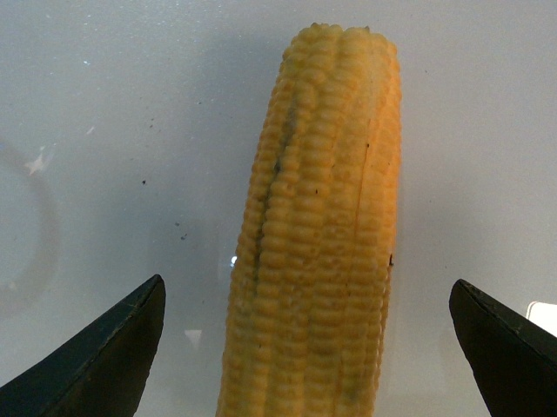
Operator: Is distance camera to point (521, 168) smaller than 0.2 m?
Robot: yep
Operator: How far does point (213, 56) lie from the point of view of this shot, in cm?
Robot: About 14 cm from the camera.
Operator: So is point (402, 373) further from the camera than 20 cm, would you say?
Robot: nope
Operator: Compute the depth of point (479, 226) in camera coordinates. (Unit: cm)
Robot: I'd say 14 cm.
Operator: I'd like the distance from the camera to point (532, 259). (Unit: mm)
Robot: Maybe 139 mm.
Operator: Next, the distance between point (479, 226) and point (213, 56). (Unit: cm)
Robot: Straight line: 13 cm.
